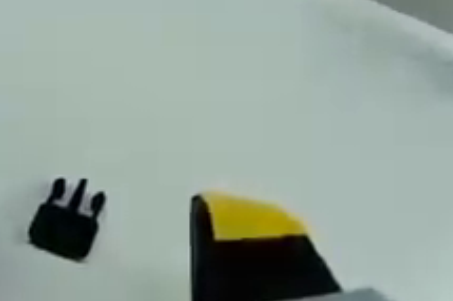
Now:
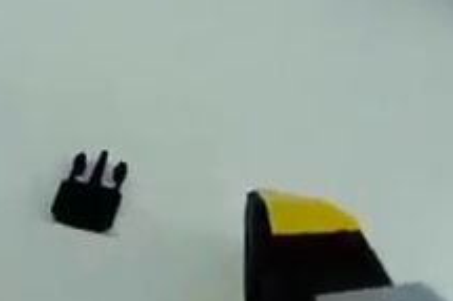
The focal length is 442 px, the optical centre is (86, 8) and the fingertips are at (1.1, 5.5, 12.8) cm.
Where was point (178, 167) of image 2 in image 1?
[151, 200]
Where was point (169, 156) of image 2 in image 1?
[140, 185]
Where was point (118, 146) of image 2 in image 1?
[95, 176]
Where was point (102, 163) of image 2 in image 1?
[80, 190]
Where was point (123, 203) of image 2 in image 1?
[99, 232]
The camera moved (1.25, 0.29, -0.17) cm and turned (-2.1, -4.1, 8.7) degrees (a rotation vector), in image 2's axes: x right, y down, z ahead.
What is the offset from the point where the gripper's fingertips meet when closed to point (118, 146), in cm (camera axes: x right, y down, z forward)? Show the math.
In image 1: (95, 176)
Lens distortion: small
With the camera's turn undone = (95, 176) rotated by (2.1, 4.1, -8.7) degrees = (150, 153)
Parallax in x = 150 − 118 = 32 px
Pixels from centre = 150 − 86 = 64 px
Depth = (focal length × move right − pixels from centre × move ahead) ÷ parallax = (442 × 1.25 − 64 × (-0.17)) ÷ 32 = (552.5 − (-10.88)) ÷ 32 = 563.38 ÷ 32 = 17.6 cm
Right of the camera ≈ 1.3 cm
Down from the camera ≈ 5.7 cm
From the fingertips = (right, down, depth) − fingertips = (1.3, 5.7, 17.6) − (1.1, 5.5, 12.8) = (0.2, 0.2, 4.8) cm
Between the fingers? no
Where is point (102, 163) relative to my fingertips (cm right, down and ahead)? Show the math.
In image 1: (80, 190)
Lens distortion: large, but it has little effect on this depth
With the camera's turn undone = (80, 190) rotated by (2.1, 4.1, -8.7) degrees = (138, 168)
Parallax in x = 138 − 102 = 36 px
Pixels from centre = 138 − 86 = 52 px
Depth = (focal length × move right − pixels from centre × move ahead) ÷ parallax = (442 × 1.25 − 52 × (-0.17)) ÷ 36 = (552.5 − (-8.84)) ÷ 36 = 561.34 ÷ 36 = 15.6 cm
Right of the camera ≈ 0.6 cm
Down from the camera ≈ 5.7 cm
From the fingertips = (right, down, depth) − fingertips = (0.6, 5.7, 15.6) − (1.1, 5.5, 12.8) = (-0.5, 0.2, 2.8) cm
Between the fingers? no
